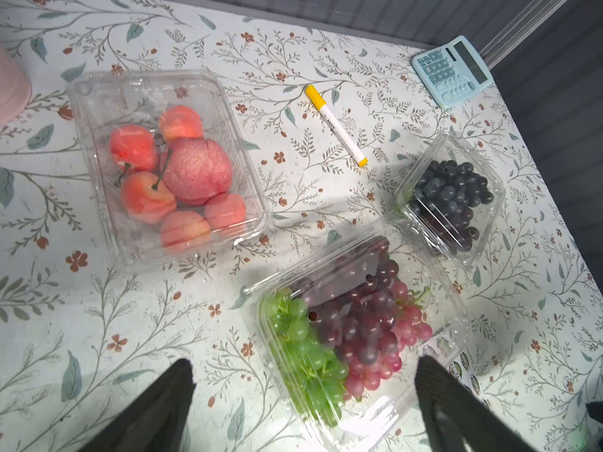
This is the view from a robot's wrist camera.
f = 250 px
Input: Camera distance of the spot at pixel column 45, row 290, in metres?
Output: 0.219 metres
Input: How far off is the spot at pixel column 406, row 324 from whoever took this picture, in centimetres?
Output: 28.0 centimetres
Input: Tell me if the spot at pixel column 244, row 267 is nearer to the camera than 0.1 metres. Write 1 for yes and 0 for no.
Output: 0
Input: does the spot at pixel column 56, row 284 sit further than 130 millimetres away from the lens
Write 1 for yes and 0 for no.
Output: 1
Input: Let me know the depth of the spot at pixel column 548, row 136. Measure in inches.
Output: 23.3 inches
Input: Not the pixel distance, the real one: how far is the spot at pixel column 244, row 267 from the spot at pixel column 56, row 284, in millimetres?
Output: 162 millimetres
